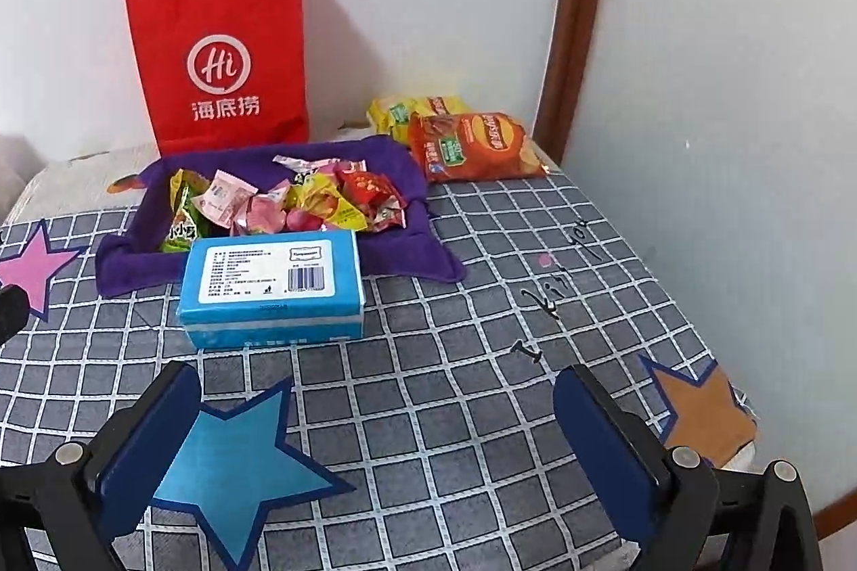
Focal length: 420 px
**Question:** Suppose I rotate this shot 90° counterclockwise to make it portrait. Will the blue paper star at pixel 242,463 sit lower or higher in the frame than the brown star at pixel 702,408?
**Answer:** lower

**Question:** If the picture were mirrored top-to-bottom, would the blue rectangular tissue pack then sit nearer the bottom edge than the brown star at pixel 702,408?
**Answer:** yes

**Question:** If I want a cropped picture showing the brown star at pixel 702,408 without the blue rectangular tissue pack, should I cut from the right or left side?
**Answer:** left

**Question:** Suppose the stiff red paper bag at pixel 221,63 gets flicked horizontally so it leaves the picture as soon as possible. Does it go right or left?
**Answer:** left

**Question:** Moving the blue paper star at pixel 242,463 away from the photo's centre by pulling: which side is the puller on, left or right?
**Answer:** left

